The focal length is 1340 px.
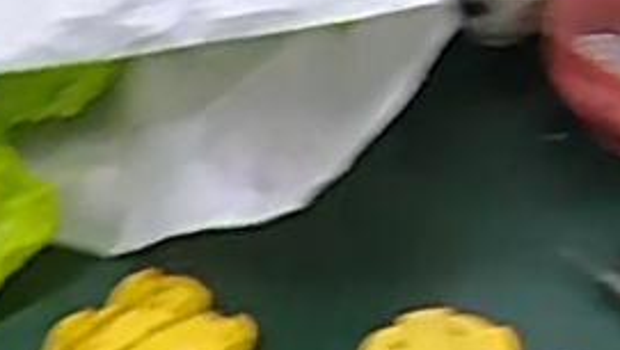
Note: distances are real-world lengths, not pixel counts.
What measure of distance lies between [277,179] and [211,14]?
9.6 centimetres

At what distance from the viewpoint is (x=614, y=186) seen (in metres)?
0.726

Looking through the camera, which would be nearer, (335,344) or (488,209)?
(335,344)

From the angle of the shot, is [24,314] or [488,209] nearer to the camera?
[24,314]

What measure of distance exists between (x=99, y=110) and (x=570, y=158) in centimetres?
25.5

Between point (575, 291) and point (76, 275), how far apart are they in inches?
9.15

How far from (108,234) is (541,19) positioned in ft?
0.919

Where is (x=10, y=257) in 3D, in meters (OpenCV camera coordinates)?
(-0.139, 0.039, 0.616)

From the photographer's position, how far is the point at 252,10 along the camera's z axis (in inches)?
20.90

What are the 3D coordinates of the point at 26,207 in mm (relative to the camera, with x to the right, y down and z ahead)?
(-134, 15, 625)

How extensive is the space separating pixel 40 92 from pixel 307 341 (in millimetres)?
181

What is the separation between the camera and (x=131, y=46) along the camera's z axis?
548 millimetres

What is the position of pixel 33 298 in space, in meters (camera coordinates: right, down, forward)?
(-0.127, 0.057, 0.611)

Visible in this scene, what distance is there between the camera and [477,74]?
0.768m

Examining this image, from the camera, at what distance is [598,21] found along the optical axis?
759mm

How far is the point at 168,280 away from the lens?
0.608 m

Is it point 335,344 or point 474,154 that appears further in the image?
point 474,154

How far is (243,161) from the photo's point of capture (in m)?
0.607

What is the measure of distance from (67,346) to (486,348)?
0.590 ft

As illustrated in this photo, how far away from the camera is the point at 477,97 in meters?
0.758

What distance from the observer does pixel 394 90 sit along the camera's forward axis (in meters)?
0.548
